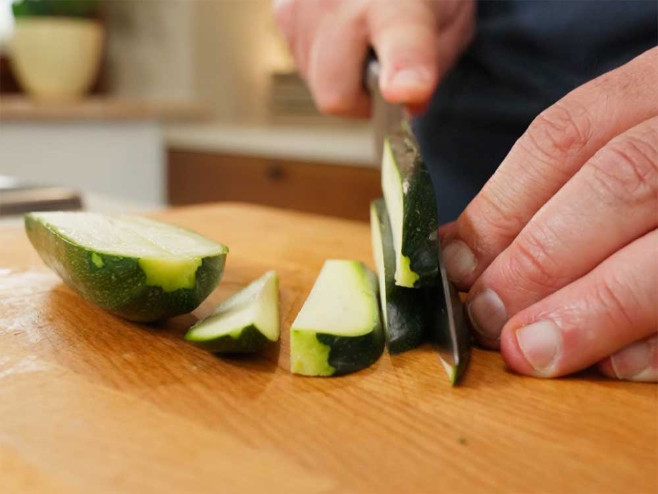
The estimated distance from the knife at (443, 292) to the zucchini at (127, 263) is 13 centimetres.
The zucchini at (127, 263) has a depth from the camera of 46 centimetres.
The distance from the camera to the knife is 46 centimetres.
